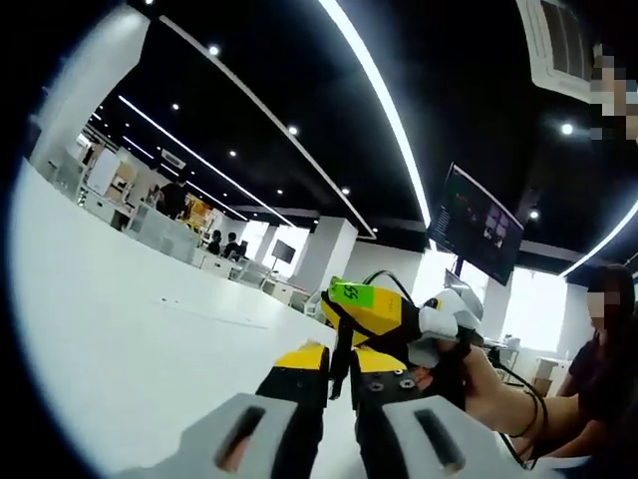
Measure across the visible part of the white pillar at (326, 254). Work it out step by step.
True span ≈ 98.1 cm
Edge pixels: (307, 247), (347, 262)
Span in pixels = √((347 − 307)² + (262 − 247)²) = 43 px
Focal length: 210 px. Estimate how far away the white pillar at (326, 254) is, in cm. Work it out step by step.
Distance = focal length × true span / span in pixels = 210 × 98.1 / 43 = 479.1 cm
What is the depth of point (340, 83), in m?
1.854
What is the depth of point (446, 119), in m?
1.768
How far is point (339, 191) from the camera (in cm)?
378.7
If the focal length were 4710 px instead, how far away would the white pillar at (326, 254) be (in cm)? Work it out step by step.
Distance = focal length × true span / span in pixels = 4710 × 98.1 / 43 = 10745.4 cm
